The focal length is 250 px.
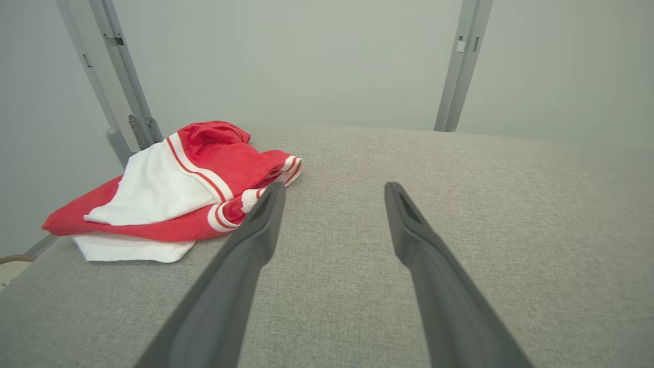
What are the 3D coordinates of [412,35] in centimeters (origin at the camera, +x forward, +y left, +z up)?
(61.4, -21.1, 35.3)

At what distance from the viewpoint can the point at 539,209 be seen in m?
0.25

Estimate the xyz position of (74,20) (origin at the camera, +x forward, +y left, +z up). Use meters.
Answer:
(0.625, 0.688, 0.425)

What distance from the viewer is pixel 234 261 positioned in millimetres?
72

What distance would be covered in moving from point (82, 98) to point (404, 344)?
2.760 feet

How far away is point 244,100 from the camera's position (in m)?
0.74

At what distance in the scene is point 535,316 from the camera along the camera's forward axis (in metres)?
0.17

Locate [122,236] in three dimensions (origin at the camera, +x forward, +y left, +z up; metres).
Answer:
(0.215, 0.182, -0.054)

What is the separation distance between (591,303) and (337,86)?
65.4 cm

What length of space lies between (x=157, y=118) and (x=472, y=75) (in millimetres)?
945

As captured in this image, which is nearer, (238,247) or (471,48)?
(238,247)

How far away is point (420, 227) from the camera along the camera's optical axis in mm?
83

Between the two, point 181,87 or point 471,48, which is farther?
point 181,87

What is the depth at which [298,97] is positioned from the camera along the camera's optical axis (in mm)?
724

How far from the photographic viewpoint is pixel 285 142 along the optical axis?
37.3cm

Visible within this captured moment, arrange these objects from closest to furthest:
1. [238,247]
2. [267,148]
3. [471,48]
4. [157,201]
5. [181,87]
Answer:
[238,247] → [157,201] → [267,148] → [471,48] → [181,87]

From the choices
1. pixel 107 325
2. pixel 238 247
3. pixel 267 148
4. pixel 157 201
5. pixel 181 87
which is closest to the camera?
pixel 238 247

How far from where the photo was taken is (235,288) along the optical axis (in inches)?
2.63

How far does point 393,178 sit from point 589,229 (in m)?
0.19

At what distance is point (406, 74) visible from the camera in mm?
671

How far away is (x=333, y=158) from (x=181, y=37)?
613 millimetres

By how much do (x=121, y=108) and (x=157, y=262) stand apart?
0.74m

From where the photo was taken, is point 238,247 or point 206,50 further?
point 206,50
